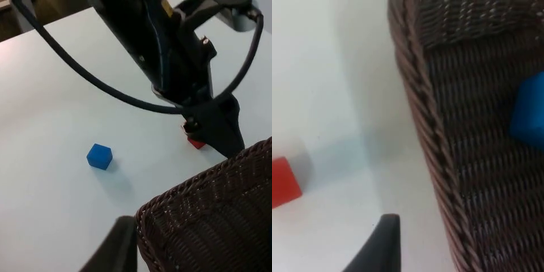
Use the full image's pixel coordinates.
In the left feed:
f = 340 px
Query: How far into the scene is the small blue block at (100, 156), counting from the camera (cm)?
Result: 54.8
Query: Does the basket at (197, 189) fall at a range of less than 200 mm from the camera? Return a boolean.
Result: false
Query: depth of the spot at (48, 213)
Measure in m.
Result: 0.521
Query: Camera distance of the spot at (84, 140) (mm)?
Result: 604
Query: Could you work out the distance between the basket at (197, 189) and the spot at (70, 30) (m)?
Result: 0.514
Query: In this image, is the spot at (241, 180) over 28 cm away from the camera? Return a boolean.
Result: true
